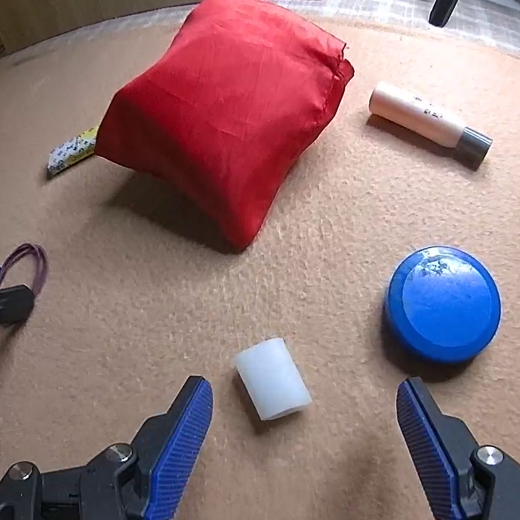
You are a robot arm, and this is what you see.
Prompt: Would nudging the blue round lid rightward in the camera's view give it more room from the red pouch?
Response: yes

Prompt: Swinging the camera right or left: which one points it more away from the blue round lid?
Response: left

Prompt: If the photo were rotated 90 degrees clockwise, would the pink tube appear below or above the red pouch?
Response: below

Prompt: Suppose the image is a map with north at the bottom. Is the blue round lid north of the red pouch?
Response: yes

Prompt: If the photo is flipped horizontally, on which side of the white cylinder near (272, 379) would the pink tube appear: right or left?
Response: left

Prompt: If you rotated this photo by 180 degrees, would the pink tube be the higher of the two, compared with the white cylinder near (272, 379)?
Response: no

